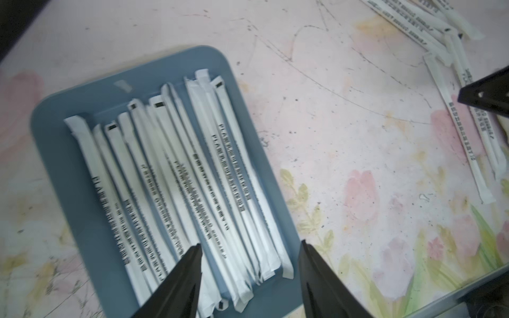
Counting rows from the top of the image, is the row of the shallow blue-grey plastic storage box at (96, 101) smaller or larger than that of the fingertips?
The row number is smaller for the shallow blue-grey plastic storage box at (96, 101).
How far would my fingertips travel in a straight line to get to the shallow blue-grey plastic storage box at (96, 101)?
That's about 0.204 m.
